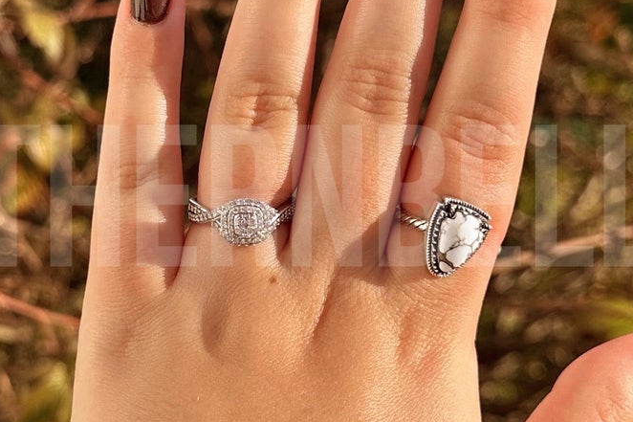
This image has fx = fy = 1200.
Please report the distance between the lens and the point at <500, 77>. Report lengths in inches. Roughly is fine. Maybe 9 inches.
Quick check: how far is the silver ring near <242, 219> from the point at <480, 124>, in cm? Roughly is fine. It's about 5 centimeters.
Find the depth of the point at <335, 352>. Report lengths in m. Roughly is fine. 0.22 meters or so.
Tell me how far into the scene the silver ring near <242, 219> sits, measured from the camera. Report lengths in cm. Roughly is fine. 23 centimeters from the camera.
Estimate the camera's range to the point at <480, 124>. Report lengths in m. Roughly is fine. 0.23 meters or so.
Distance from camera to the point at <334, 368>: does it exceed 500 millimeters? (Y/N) N.
